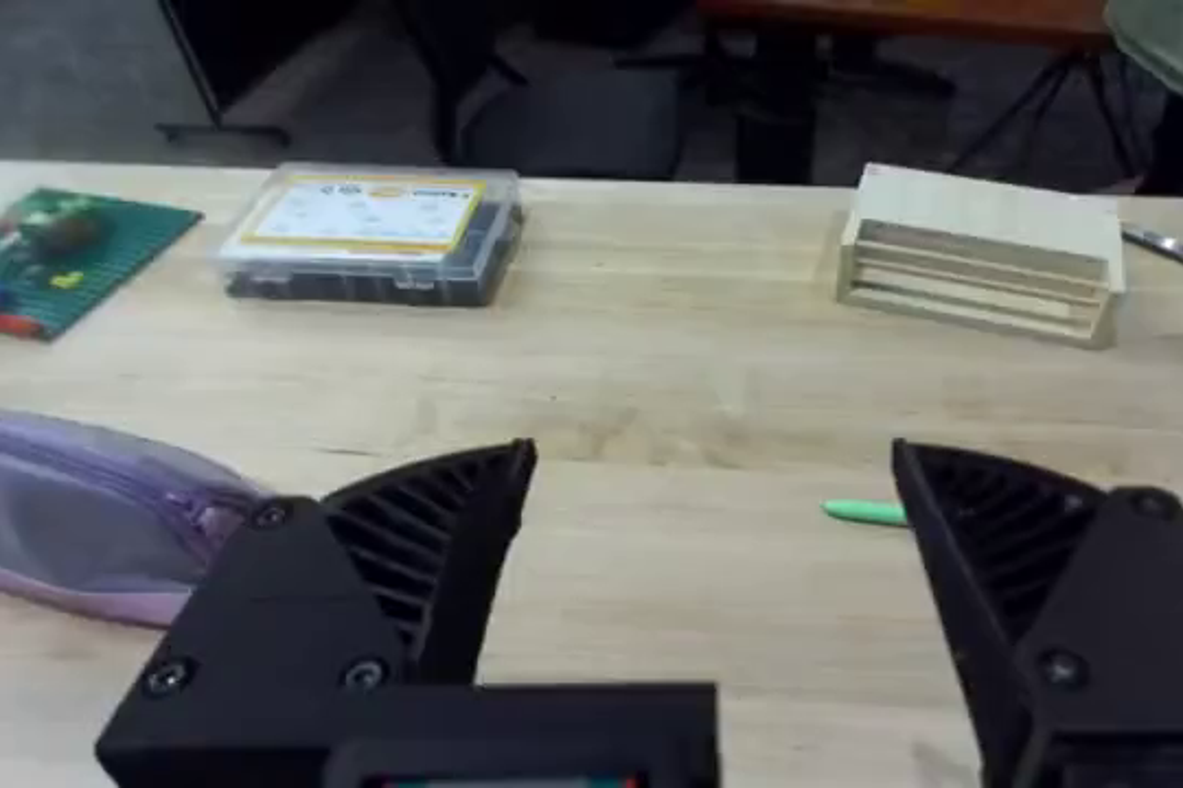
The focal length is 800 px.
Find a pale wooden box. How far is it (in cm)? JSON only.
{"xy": [982, 250], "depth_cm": 55.0}
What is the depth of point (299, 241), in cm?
56.9
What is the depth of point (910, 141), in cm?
256.5
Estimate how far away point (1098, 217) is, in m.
0.565
